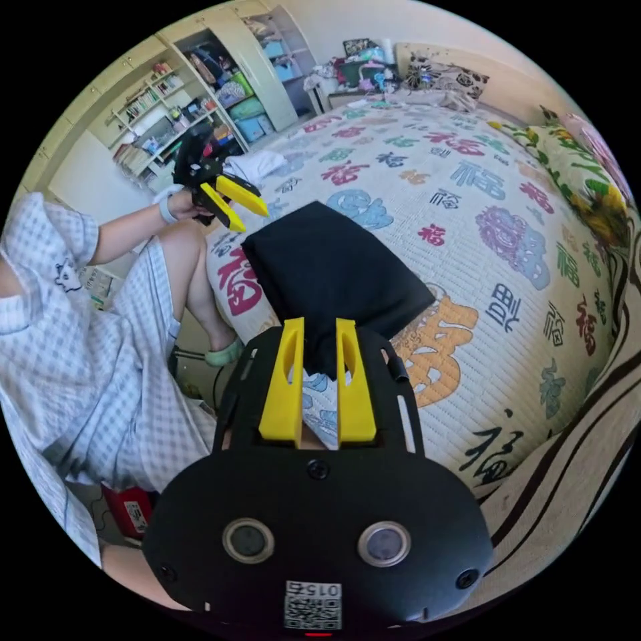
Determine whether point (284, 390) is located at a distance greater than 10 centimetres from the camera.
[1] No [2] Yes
1
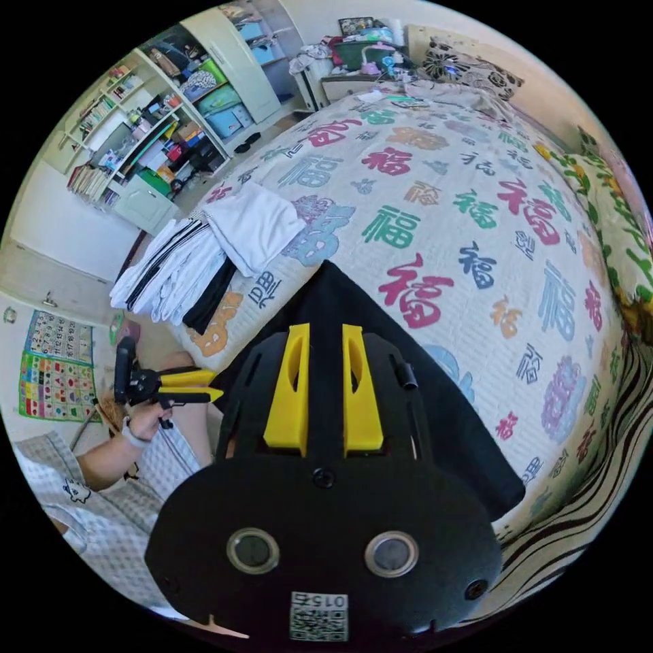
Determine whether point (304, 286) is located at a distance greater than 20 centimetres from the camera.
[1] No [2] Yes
2
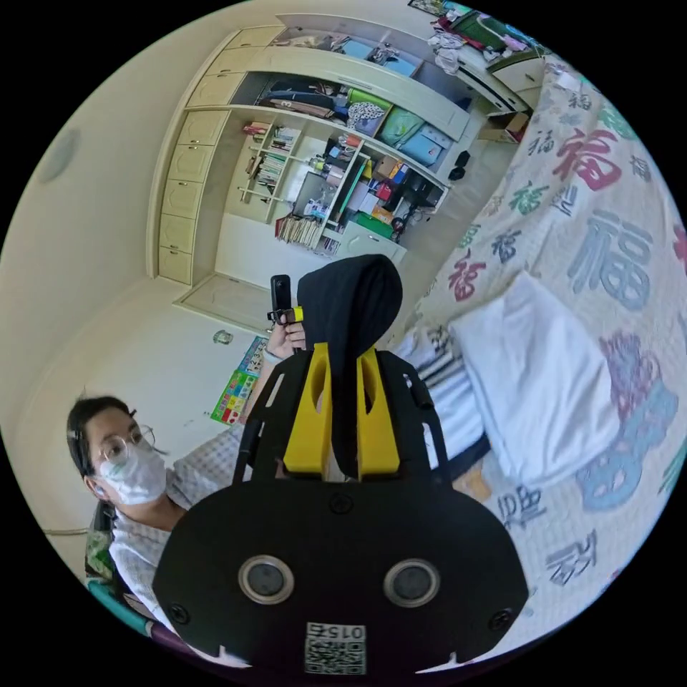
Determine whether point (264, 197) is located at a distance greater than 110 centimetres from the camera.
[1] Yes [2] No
1
